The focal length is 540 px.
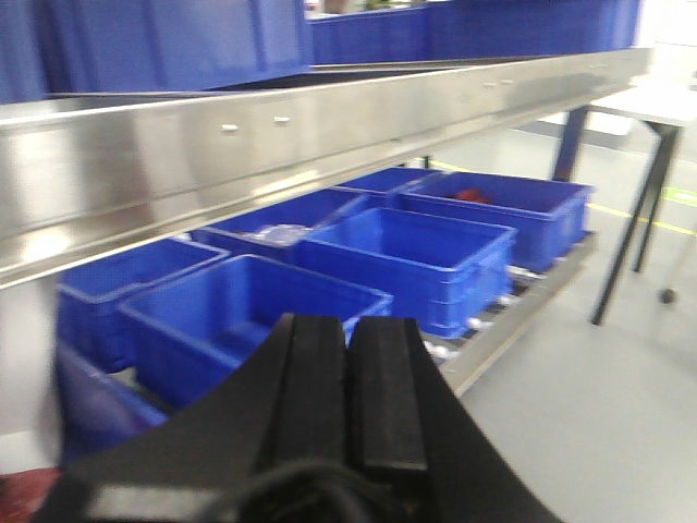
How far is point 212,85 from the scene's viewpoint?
77.7 centimetres

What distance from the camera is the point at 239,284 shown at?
116.0 cm

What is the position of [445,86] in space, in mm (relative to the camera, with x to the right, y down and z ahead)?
(135, -189, 682)

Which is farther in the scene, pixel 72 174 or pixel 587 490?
pixel 587 490

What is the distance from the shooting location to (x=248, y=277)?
45.91 inches

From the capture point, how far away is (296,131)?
0.489 m

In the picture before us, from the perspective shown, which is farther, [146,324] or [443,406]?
[146,324]

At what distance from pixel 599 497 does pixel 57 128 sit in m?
1.559

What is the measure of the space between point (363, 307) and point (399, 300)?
0.142 meters

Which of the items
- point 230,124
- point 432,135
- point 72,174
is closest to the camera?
point 72,174

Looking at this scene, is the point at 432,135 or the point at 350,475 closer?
the point at 350,475

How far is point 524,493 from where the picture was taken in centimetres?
7.6

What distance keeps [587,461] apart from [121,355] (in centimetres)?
127.0

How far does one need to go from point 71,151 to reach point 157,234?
0.307 feet

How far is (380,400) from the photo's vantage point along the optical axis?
0.298 ft

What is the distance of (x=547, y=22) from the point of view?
1.101 meters

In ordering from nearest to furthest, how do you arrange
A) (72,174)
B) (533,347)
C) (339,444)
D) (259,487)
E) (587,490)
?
(259,487) < (339,444) < (72,174) < (587,490) < (533,347)

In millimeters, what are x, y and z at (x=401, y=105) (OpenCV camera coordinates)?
(71, -149, 614)

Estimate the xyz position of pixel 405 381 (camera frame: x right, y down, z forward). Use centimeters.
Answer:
(1.2, 2.6, 9.7)

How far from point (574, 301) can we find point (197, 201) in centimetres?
220.8

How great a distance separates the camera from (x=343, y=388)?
0.315 feet

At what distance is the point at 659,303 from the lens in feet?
7.642

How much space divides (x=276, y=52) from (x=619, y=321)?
1911mm
